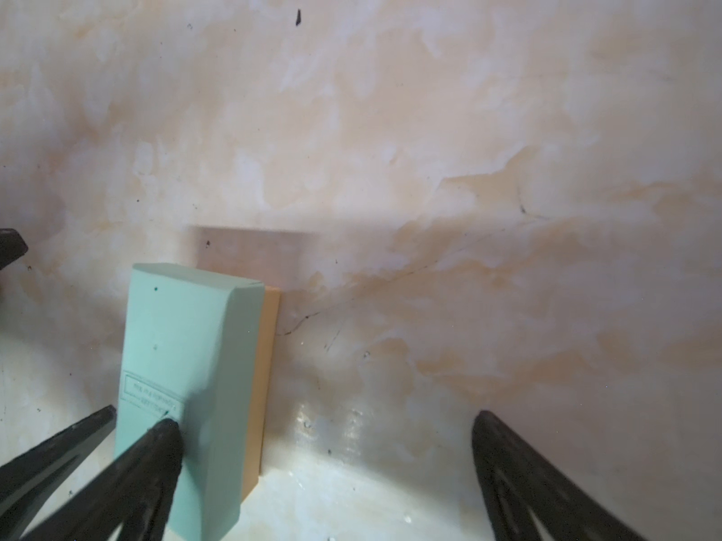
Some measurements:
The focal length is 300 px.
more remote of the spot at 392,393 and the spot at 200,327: spot at 392,393
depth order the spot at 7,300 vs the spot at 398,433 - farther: spot at 7,300
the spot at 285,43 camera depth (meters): 0.12
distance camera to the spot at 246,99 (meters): 0.13
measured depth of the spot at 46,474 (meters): 0.10
